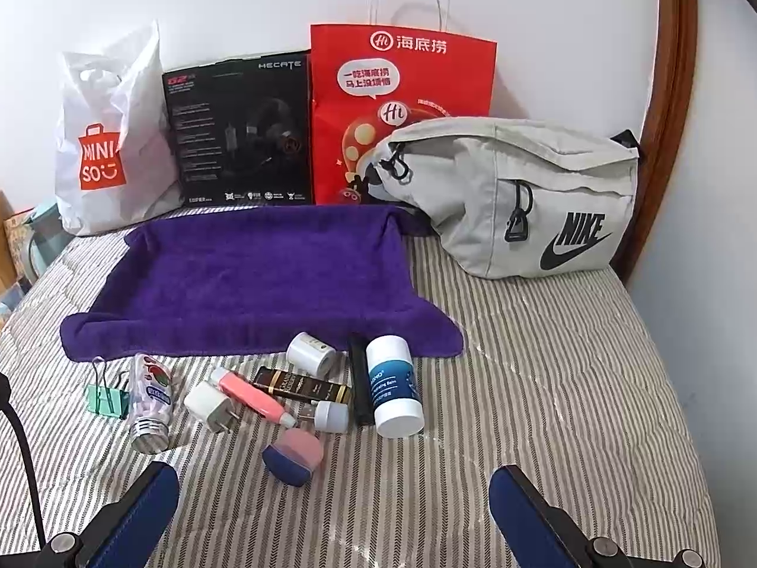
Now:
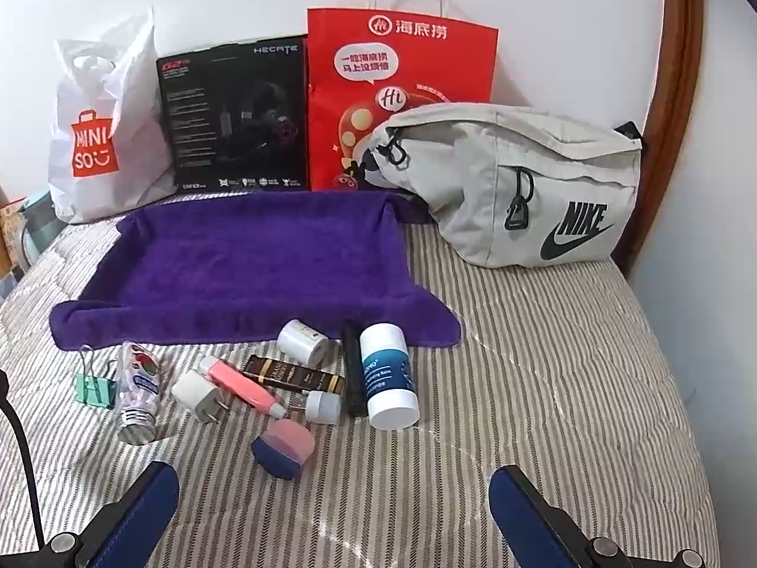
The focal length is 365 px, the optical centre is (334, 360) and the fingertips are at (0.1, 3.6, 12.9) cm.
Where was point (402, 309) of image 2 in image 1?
[406, 322]
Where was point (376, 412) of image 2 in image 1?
[383, 421]
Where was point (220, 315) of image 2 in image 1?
[229, 328]
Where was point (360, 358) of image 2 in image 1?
[366, 369]
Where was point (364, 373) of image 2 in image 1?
[370, 383]
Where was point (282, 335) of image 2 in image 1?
[291, 347]
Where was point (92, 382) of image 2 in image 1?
[105, 392]
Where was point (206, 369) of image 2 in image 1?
[217, 380]
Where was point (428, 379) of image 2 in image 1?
[432, 388]
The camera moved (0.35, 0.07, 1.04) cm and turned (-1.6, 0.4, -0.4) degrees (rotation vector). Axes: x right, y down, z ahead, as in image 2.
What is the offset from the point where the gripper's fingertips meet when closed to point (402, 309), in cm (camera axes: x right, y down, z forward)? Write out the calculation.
Match in image 1: (406, 322)
Lens distortion: small
Without the rotation = (406, 322) rotated by (1.6, -0.4, 0.4) degrees = (404, 312)
Disparity in y = 312 - 309 = 3 px, too small to triangulate
Estimated depth ≈ 28.9 cm
Right of the camera = (x - centre x) · depth / focal length = (402 - 334) · 28.9 / 365 = 5.4 cm
Down from the camera = (y - centre y) · depth / focal length = (309 - 360) · 28.9 / 365 = -4.0 cm
Offset = (right, down, depth) - fingertips = (5.4, -4.0, 28.9) - (0.1, 3.6, 12.9) = (5.3, -7.6, 16.0) cm
Between the fingers? no
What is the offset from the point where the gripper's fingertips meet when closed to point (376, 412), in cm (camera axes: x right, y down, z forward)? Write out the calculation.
Match in image 1: (383, 421)
Lens distortion: small
Without the rotation = (383, 421) rotated by (1.6, -0.4, 0.4) degrees = (380, 411)
Disparity in x = 380 - 376 = 4 px, too small to triangulate
Estimated depth ≈ 24.1 cm
Right of the camera = (x - centre x) · depth / focal length = (376 - 334) · 24.1 / 365 = 2.8 cm
Down from the camera = (y - centre y) · depth / focal length = (412 - 360) · 24.1 / 365 = 3.4 cm
Offset = (right, down, depth) - fingertips = (2.8, 3.4, 24.1) - (0.1, 3.6, 12.9) = (2.7, -0.2, 11.2) cm
Between the fingers? no
